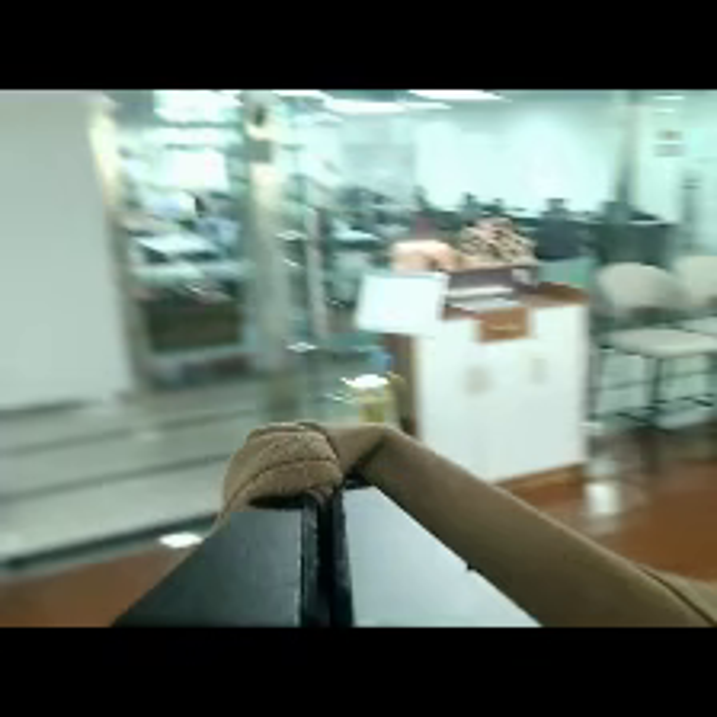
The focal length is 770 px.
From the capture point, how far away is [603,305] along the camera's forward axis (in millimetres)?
3443

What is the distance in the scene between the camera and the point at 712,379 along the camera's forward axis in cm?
362.7
